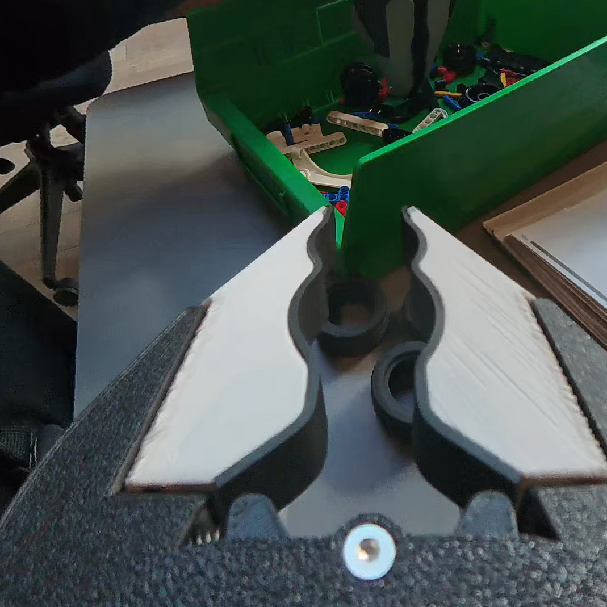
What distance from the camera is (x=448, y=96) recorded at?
13.87 inches

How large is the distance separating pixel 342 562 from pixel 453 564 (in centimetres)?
1.2

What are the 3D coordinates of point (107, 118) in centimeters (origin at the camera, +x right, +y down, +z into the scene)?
(-17.6, -17.5, 44.2)

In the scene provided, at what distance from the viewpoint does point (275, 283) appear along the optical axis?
103 mm

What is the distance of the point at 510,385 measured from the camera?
74mm

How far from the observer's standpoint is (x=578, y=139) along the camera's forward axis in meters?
0.272

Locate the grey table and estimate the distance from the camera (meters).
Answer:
(158, 185), 0.371 meters

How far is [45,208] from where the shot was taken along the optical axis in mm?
1256

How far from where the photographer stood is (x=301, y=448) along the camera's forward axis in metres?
0.073

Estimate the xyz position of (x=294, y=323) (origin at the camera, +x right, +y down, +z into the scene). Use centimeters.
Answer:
(-0.1, 0.3, 9.2)

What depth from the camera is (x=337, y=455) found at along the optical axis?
22.5 cm

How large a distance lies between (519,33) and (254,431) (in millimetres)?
445

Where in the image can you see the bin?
(506, 150)

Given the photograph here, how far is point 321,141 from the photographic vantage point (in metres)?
0.347
